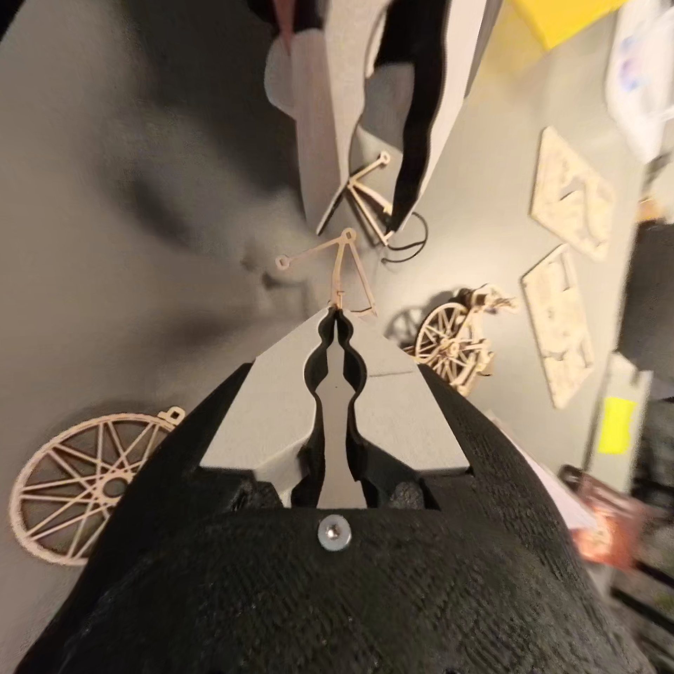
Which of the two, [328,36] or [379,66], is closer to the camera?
[328,36]

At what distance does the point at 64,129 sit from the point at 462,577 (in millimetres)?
196

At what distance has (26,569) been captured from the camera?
11.6 centimetres

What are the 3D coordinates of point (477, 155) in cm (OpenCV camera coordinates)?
(11.9, -15.4, 24.0)

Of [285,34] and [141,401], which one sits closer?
[285,34]

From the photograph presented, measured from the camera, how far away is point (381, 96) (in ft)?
0.489

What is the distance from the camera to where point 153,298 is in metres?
0.134

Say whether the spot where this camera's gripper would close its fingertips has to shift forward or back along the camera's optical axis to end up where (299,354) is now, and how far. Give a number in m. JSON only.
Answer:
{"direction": "back", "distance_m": 0.053}

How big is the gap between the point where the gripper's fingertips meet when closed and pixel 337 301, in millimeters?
7

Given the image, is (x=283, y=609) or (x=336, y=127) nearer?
(x=283, y=609)

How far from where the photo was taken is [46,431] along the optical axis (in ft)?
0.387

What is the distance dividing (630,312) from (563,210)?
287 millimetres

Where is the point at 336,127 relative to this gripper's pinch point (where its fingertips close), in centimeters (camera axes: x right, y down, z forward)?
(0.0, -6.2, -5.2)

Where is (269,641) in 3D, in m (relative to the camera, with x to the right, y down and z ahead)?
(-0.009, 0.042, 0.039)

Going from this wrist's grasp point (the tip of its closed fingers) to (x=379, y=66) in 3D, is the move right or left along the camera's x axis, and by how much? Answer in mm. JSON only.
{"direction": "right", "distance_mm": 22}

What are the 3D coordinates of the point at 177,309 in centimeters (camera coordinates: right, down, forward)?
(-7.9, -1.3, 14.0)

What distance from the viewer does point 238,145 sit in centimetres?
15.0

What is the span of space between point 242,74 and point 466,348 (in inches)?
8.67

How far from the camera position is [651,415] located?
2.530 meters

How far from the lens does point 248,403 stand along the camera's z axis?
0.267 feet

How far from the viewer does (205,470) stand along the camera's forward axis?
0.065m

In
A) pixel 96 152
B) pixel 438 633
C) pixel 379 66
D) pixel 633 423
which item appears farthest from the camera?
pixel 633 423

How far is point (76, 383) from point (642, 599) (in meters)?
4.686

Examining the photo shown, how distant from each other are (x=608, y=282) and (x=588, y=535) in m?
0.318

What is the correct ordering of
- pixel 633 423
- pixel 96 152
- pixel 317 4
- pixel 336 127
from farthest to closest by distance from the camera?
pixel 633 423, pixel 96 152, pixel 336 127, pixel 317 4

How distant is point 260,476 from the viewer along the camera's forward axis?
0.210 ft

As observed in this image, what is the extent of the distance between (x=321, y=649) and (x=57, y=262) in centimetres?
15.7
